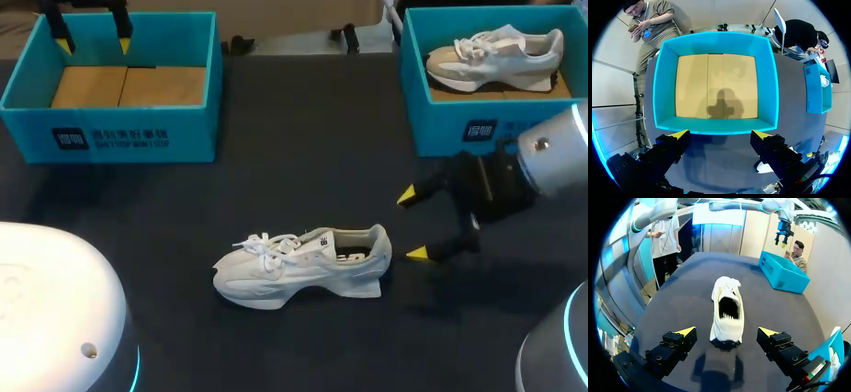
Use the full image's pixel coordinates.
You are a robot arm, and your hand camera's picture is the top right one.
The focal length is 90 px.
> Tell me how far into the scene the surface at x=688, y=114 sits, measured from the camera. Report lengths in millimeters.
337 mm
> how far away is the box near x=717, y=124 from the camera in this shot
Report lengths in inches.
10.5 in
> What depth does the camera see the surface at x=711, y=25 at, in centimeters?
105.7 cm
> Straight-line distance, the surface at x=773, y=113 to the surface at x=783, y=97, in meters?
0.207 m
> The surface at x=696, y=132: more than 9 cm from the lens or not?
Yes
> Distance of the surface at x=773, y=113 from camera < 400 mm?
Yes
